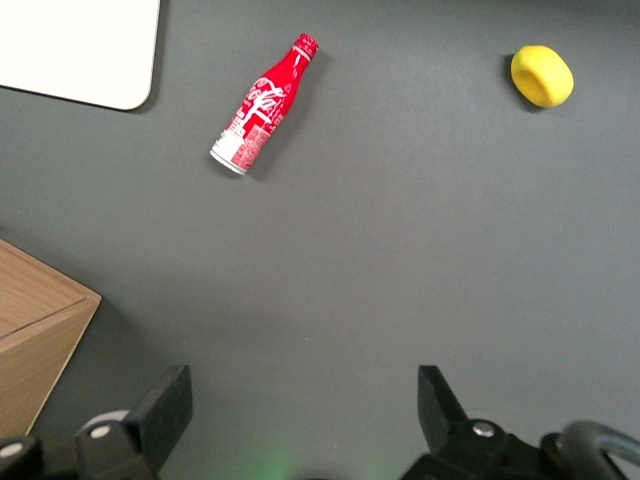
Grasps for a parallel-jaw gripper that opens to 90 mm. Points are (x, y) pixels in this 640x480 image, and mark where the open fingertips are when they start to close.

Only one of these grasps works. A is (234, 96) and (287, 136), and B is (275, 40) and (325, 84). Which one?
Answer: A

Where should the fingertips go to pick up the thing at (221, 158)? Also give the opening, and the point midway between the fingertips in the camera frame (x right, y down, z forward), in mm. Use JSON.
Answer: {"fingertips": [[246, 87], [292, 121]], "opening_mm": 71, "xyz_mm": [-70, -173, 489]}

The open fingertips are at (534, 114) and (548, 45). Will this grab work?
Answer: Yes

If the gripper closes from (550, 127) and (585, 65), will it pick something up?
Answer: No

